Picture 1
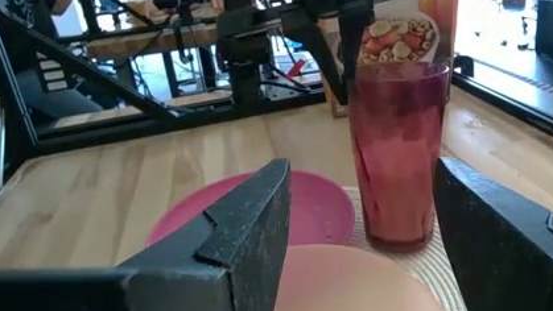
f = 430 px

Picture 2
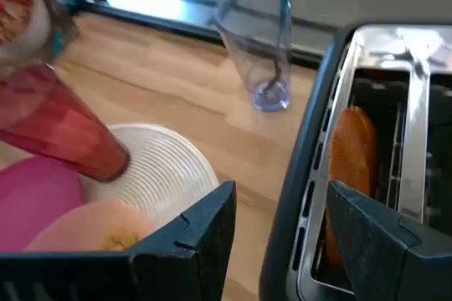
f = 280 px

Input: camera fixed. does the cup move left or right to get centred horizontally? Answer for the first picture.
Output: Left.
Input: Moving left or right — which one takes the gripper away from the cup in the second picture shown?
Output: Right.
